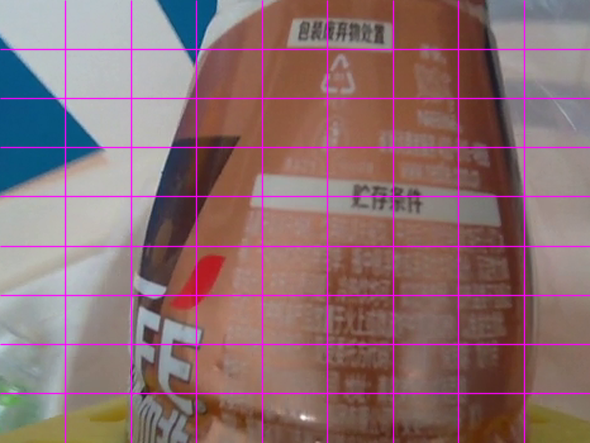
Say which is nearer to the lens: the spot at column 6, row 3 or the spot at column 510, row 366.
The spot at column 510, row 366.
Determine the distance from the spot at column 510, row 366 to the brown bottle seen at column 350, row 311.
2.2 centimeters.
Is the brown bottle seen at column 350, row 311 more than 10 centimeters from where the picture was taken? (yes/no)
No.
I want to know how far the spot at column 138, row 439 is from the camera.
6.4 centimeters.
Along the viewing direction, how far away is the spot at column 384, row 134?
6.1 centimeters.
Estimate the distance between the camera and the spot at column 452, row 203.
6.0 centimeters.
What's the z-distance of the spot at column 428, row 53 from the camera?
6.4 centimeters.
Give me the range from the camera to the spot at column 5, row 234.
56.3 centimeters.
